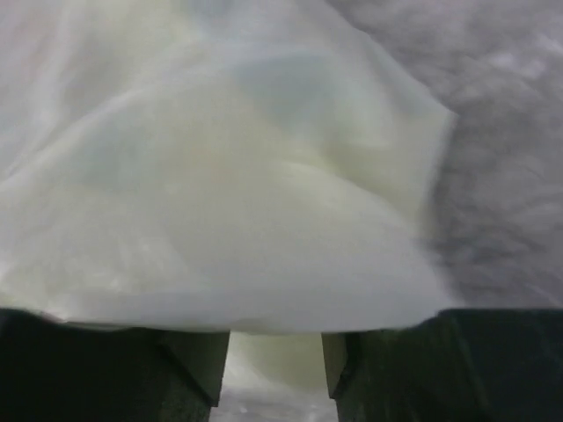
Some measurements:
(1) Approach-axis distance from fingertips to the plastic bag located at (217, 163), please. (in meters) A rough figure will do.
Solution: 0.07 m.
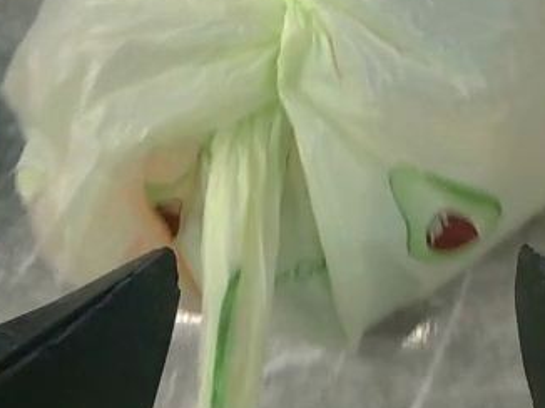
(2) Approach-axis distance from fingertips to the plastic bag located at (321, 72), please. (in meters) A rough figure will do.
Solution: 0.11 m.
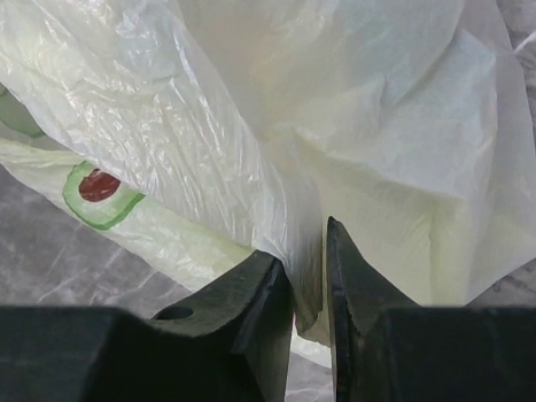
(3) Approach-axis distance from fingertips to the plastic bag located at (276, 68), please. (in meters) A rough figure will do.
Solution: 0.11 m.
